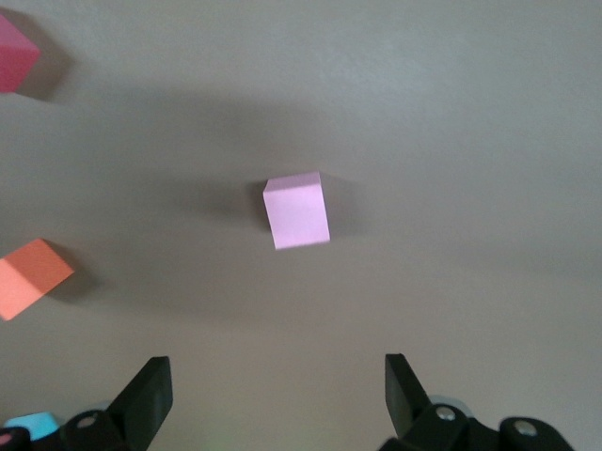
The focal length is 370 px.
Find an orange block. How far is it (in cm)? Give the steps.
Position in the image: (32, 270)
Opposite edges: (8, 255), (40, 298)
Apparent span = √((40 − 8)² + (298 − 255)²) = 54 px
Real span ≈ 5.9 cm
Distance from the camera = focal length × real span ÷ apparent span = 370 × 5.9 ÷ 54 = 40.4 cm
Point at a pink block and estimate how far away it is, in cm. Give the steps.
Position in the image: (293, 197)
Opposite edges: (268, 215), (325, 206)
Apparent span = √((325 − 268)² + (215 − 206)²) = 58 px
Real span ≈ 5.9 cm
Distance from the camera = focal length × real span ÷ apparent span = 370 × 5.9 ÷ 58 = 37.6 cm
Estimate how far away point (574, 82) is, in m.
0.37
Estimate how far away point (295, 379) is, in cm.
52.4
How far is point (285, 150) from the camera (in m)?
0.41
